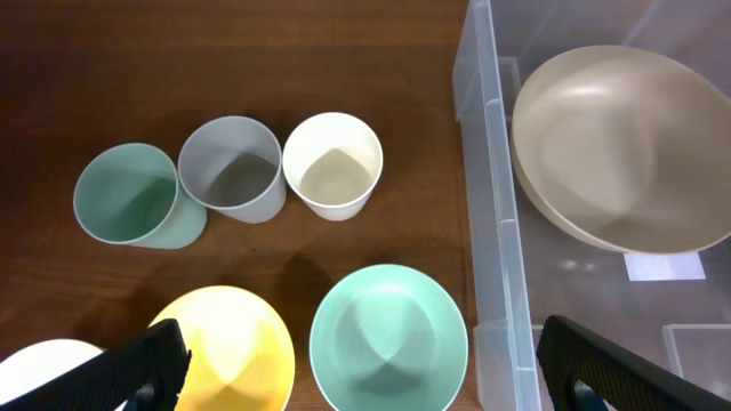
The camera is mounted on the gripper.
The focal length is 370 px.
Q1. Is there more horizontal room between the yellow bowl at column 240, row 378 and the right edge of the photo than between it and the left edge?
A1. yes

Q2. The yellow bowl at column 240, row 378 sits toward which compass direction, west or east, if this photo was taken with the camera level and looking north?
A2. west

